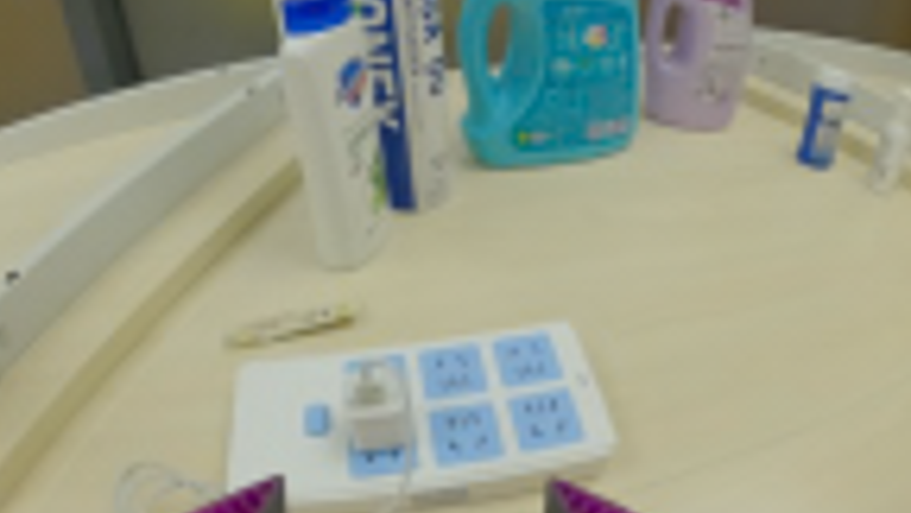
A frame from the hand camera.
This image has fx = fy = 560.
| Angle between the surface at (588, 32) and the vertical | 4° |
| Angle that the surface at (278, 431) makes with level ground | 2° |
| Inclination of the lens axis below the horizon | 39° |
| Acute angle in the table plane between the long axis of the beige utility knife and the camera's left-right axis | 14° |
